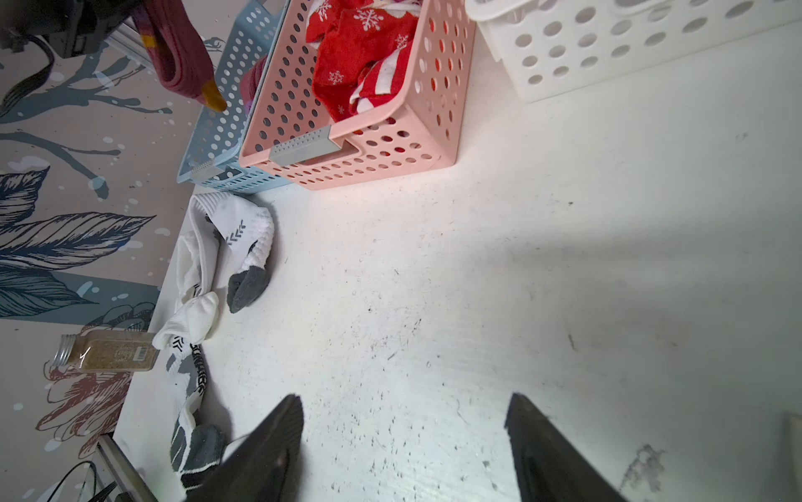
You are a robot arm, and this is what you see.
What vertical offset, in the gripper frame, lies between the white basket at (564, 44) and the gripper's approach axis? Moving 11.3 centimetres up aligns it.
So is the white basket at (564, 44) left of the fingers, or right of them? I'd say right.
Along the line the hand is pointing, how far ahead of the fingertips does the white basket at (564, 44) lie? 12.6 centimetres.
